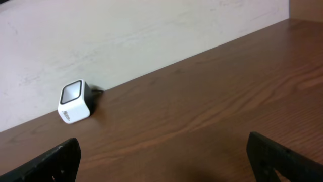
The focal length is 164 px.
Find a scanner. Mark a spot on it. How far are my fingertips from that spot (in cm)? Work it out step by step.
Where the fingertips would meet: pixel (159, 150), depth ≈ 9.5 cm
Scanner: pixel (76, 101), depth ≈ 47.3 cm
Ahead = object depth - fingertip depth = 47.3 - 9.5 = 37.8 cm
Right of the fingertips ≈ -24.4 cm
Down from the fingertips ≈ -0.3 cm
Distance = √(ahead² + right² + down²) = √(37.8² + (-24.4)² + (-0.3)²) = 45.0 cm
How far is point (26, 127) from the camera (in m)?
0.597
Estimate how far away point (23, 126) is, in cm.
61.5
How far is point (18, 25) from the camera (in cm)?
49.5
